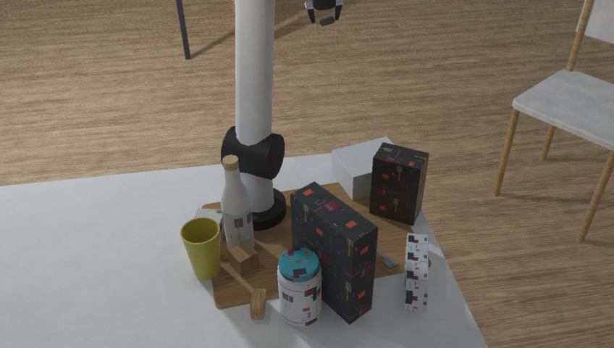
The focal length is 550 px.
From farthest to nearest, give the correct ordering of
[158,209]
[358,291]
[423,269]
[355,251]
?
[158,209], [423,269], [358,291], [355,251]

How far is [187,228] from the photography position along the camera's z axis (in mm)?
1096

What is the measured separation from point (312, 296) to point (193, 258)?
10.09 inches

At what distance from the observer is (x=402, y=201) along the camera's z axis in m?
1.212

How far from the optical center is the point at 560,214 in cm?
226.7

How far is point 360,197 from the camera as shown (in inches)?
51.92

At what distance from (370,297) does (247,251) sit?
26.7cm

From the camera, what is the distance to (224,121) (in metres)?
2.887

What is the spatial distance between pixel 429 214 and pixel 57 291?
1549mm

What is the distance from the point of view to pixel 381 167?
3.887 ft

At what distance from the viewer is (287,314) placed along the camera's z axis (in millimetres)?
1016

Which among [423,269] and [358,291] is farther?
[423,269]

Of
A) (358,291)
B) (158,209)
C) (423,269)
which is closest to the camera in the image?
(358,291)

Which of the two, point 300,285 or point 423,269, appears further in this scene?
point 423,269

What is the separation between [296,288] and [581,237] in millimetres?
1582

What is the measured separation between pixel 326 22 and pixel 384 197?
508 mm

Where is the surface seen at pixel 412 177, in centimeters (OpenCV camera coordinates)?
(22.3, 0.8, 116.4)

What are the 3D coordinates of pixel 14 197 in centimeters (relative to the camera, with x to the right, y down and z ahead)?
(-71.8, 5.8, 135.0)

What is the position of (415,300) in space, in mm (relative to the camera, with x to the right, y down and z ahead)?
(204, 237, 1031)

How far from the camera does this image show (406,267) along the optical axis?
1090mm

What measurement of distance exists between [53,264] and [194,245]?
1.149 feet

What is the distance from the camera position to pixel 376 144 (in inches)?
54.16

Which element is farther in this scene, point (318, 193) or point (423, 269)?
point (423, 269)
